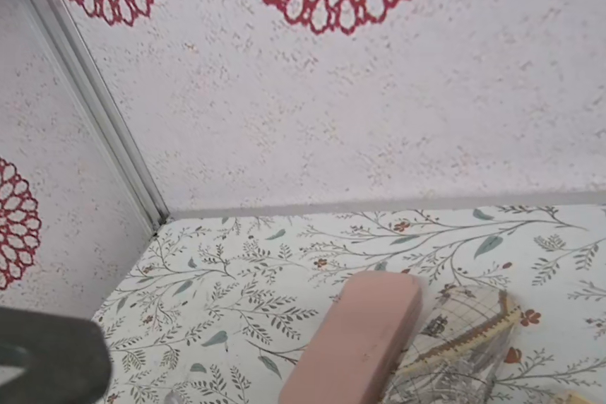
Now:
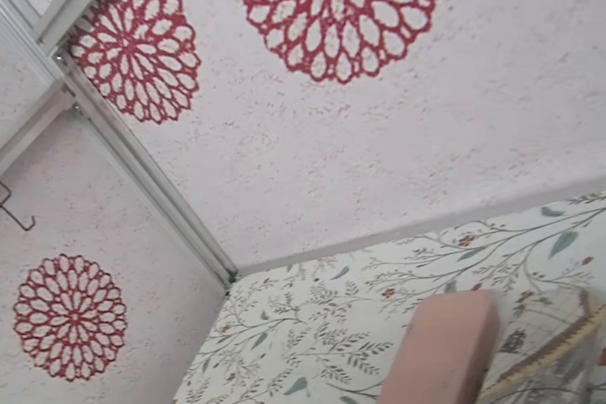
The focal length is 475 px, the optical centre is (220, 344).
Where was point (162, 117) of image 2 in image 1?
[114, 17]
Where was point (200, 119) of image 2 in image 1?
[158, 31]
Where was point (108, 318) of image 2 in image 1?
[18, 231]
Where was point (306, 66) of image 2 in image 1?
[282, 3]
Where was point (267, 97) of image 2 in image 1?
[235, 26]
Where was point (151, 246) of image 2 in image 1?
[80, 163]
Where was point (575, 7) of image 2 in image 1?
[547, 16]
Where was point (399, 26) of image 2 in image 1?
out of view
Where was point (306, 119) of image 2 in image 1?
[271, 62]
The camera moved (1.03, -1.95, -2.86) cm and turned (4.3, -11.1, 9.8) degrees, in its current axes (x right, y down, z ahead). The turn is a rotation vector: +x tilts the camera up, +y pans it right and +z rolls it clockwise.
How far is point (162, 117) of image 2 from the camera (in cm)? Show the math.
Same point in image 1: (114, 17)
Lens distortion: small, but non-square pixels can throw off triangulation
Depth ≈ 67.6 cm
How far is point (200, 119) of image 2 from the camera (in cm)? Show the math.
Same point in image 1: (158, 31)
Lens distortion: small, but non-square pixels can throw off triangulation
Depth ≈ 65.1 cm
